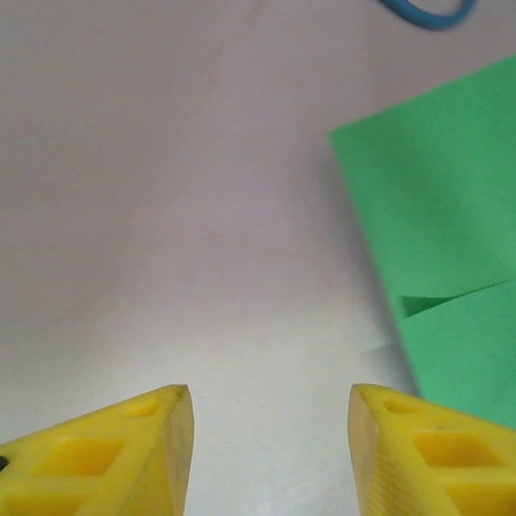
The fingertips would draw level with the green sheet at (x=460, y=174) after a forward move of 130 millimetres.
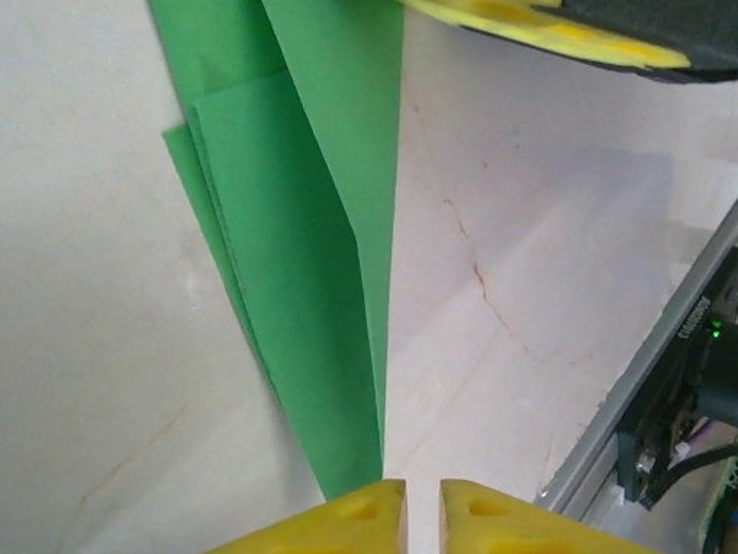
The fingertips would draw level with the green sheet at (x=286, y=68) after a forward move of 31 millimetres.
